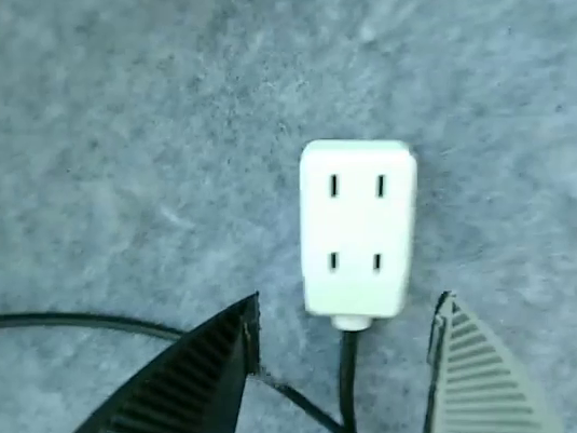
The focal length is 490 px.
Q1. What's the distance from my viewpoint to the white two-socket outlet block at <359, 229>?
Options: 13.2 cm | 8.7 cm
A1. 13.2 cm

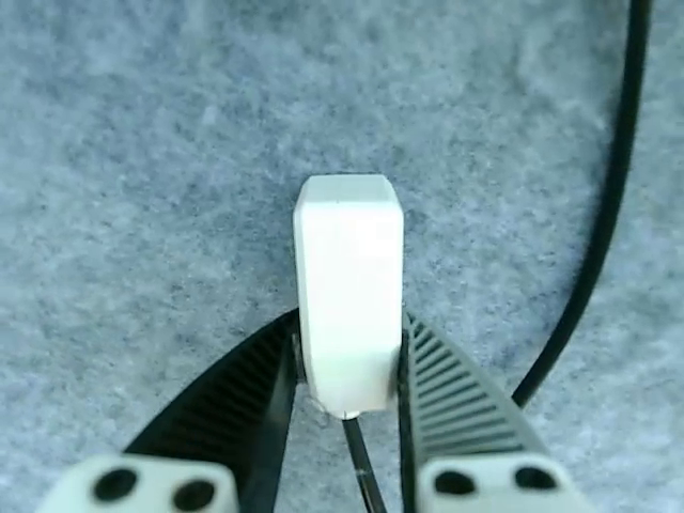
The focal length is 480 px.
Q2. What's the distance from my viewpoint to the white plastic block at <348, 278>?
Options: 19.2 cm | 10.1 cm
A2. 10.1 cm

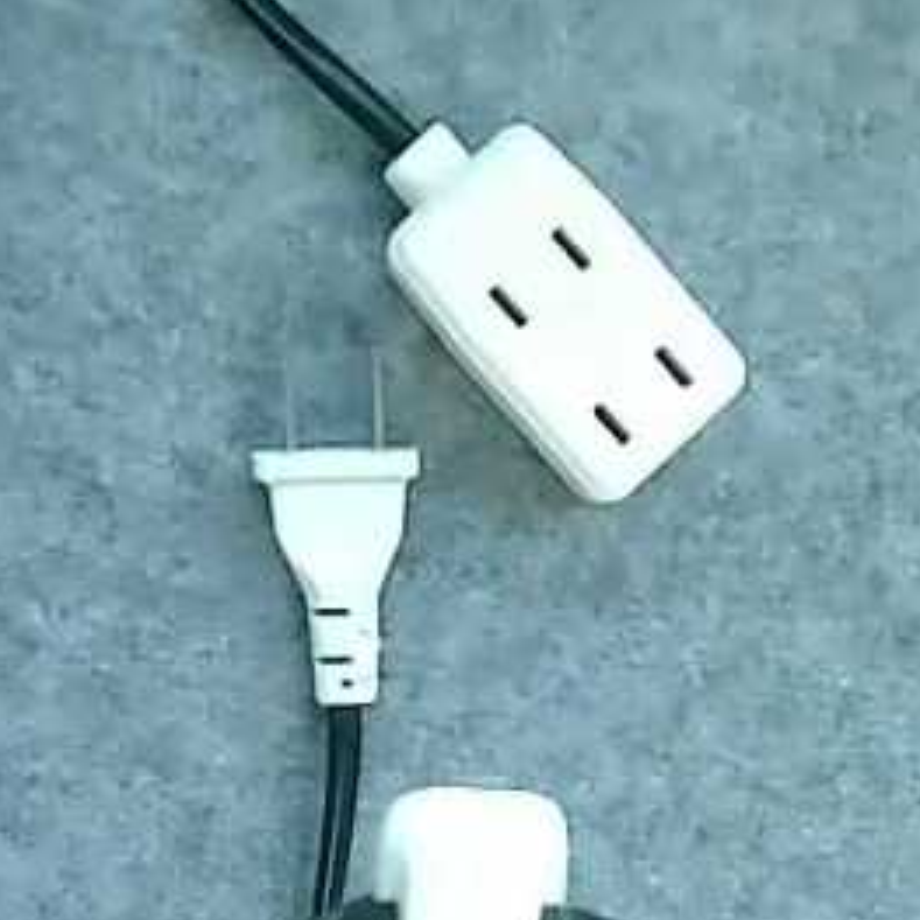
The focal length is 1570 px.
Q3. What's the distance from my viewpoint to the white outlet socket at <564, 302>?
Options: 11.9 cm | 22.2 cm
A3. 22.2 cm

